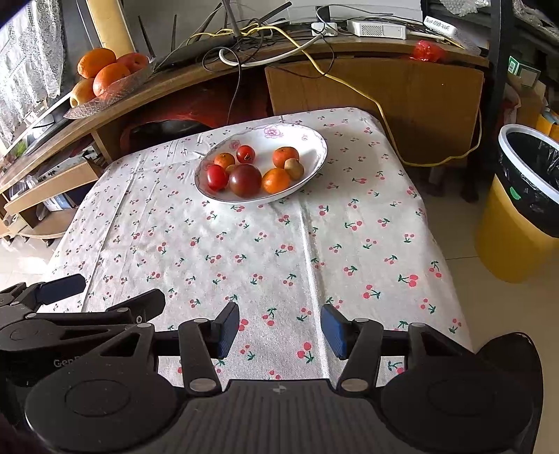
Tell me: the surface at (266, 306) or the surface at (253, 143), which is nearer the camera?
The surface at (266, 306).
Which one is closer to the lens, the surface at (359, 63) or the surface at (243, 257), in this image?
The surface at (243, 257).
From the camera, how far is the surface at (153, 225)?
33.9 centimetres.
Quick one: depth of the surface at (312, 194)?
31.1 centimetres.
